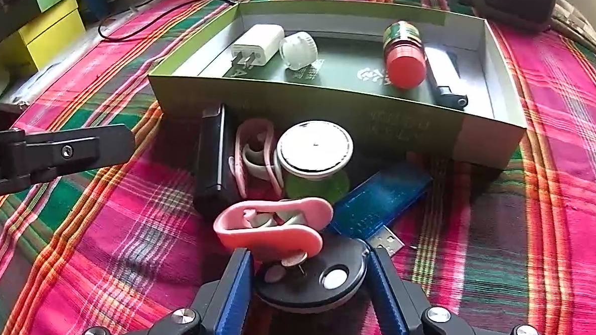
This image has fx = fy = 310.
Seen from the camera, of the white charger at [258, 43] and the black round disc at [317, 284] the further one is the white charger.
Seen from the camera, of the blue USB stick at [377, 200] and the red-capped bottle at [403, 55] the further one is the red-capped bottle.
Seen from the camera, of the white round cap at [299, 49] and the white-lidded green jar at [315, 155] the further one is the white round cap.
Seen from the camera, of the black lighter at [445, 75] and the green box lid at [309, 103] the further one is the black lighter.
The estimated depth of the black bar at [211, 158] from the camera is 14 centimeters.
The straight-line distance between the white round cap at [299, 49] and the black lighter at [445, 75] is 11 centimeters.
